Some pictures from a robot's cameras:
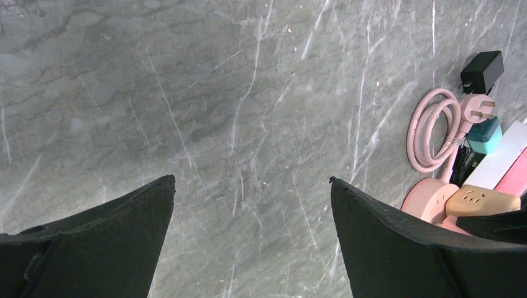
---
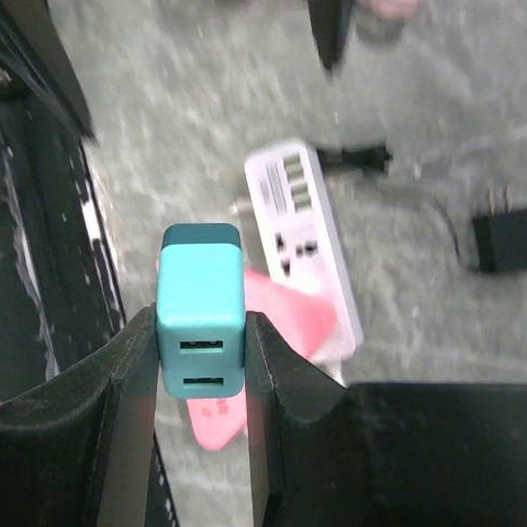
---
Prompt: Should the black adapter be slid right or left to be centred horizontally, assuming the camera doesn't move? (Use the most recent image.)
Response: left

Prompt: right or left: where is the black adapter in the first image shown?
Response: right

